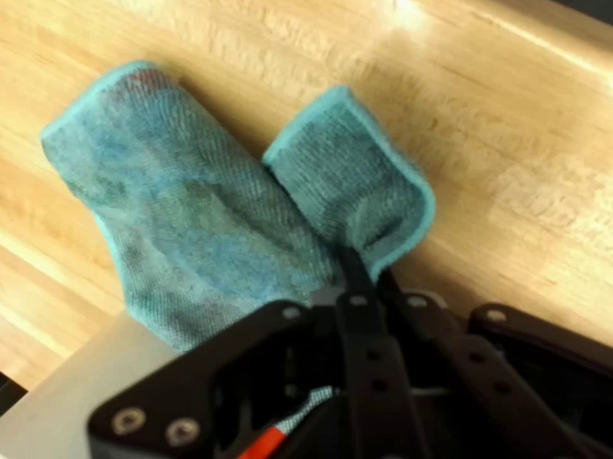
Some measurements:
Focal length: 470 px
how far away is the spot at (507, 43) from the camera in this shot 13.8 centimetres
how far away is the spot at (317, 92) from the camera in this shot 17.1 centimetres
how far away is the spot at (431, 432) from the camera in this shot 8.6 centimetres
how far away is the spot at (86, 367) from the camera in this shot 26.2 centimetres
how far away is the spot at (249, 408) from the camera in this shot 10.6 centimetres
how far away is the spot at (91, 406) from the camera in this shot 24.3 centimetres
